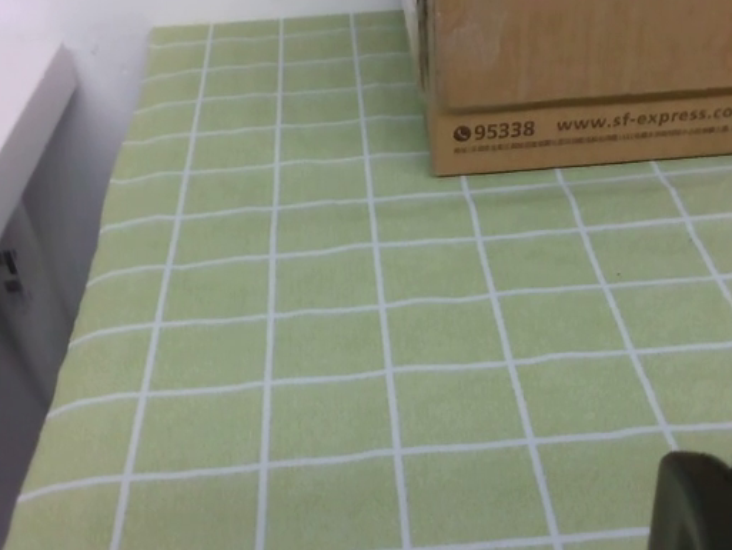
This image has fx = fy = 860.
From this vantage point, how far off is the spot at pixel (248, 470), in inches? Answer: 12.2 in
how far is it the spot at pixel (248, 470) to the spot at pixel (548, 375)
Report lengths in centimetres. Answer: 12.2 cm
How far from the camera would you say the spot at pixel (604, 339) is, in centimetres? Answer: 35.2 cm
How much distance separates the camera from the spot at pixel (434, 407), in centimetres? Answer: 32.9 cm
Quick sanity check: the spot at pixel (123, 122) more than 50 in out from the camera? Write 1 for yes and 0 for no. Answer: 0
